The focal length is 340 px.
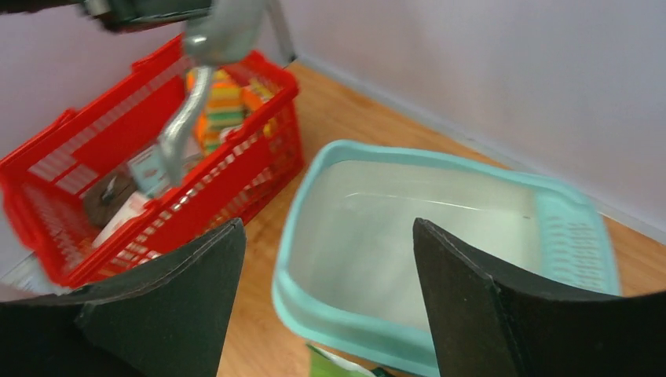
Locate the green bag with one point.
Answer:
(334, 365)

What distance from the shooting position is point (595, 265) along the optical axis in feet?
1.482

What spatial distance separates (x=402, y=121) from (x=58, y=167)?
701mm

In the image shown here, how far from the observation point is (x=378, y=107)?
81.4cm

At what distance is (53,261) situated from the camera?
44.4 cm

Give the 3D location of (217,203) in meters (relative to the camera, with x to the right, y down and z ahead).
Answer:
(-0.191, 0.028, 0.576)

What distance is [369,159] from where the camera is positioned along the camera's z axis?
0.581m

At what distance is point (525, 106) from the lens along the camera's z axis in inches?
23.10

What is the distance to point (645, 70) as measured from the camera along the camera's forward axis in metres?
0.431

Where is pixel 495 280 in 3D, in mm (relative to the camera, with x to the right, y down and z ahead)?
(39, 22, 79)

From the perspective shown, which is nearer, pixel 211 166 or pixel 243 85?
pixel 211 166

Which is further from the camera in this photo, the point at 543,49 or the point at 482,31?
the point at 482,31

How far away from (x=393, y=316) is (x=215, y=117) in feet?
1.588

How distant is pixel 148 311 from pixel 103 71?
2.506ft

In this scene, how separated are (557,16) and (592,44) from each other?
0.196ft

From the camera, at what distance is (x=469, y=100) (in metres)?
0.665

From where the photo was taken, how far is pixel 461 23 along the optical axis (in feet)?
1.841

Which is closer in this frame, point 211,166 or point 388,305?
point 211,166
